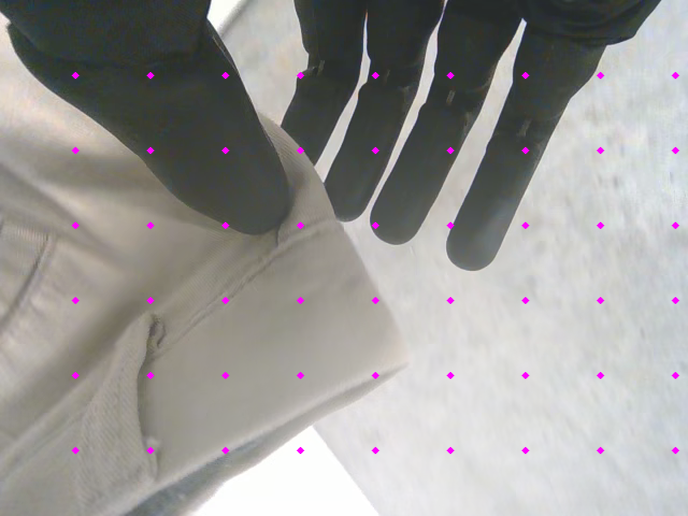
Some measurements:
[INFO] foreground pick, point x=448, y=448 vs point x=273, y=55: point x=448, y=448
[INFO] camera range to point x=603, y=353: 54.4 centimetres
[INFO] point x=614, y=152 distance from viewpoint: 56.1 centimetres
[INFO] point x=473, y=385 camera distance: 60.1 centimetres
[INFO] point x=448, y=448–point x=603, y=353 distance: 24.6 centimetres
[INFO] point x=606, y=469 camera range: 52.9 centimetres
